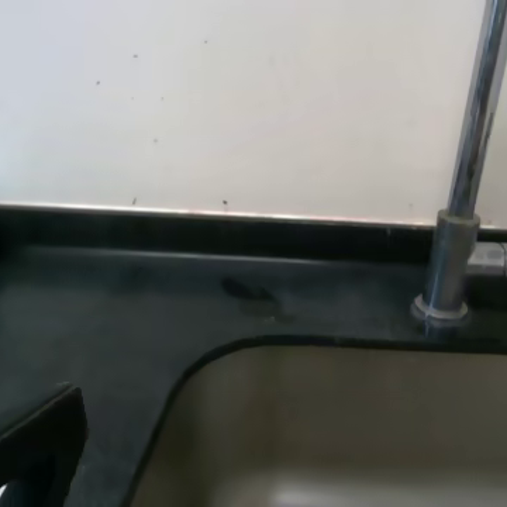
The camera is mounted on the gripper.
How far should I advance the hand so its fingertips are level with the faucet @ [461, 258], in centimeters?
28.8 cm
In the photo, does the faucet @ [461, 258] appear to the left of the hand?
No
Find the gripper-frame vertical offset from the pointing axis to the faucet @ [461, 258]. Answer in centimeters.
Down by 11.5 cm
